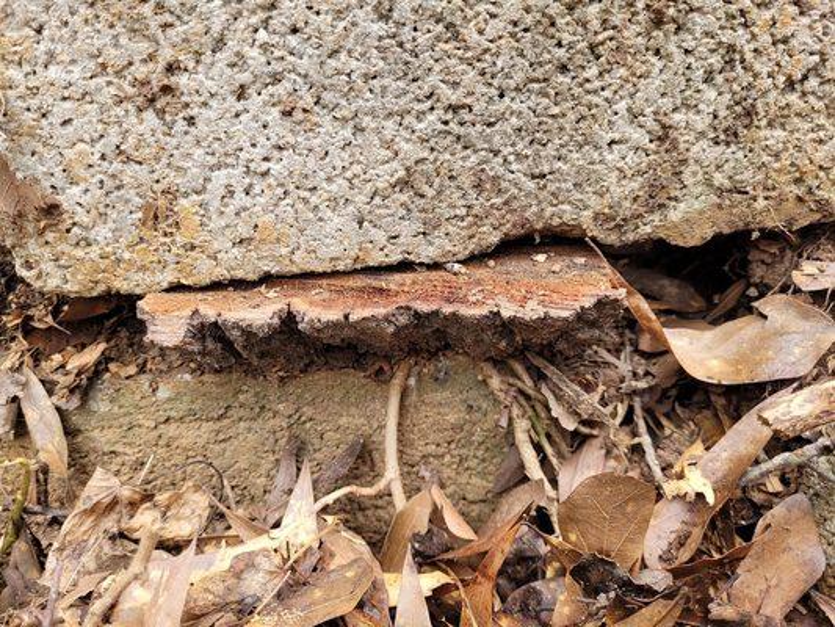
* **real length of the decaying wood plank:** 8 inches
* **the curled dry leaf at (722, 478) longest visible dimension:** 3 inches
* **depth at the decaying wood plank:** 19 inches
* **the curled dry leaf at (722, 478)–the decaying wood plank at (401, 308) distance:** 6 inches
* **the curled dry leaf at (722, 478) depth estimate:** 20 inches
